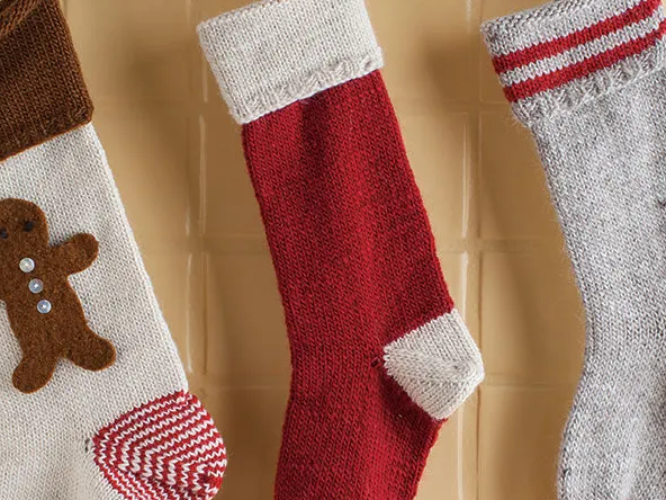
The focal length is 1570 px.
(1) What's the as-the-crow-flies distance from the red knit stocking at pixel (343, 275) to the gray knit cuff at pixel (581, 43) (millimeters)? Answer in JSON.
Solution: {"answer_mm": 261}
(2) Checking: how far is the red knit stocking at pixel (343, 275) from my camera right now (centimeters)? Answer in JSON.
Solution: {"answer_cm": 123.8}
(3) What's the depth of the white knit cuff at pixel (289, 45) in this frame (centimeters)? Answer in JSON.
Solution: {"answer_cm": 120.7}
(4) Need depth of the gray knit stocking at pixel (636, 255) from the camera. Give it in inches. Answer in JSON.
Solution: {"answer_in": 49.6}
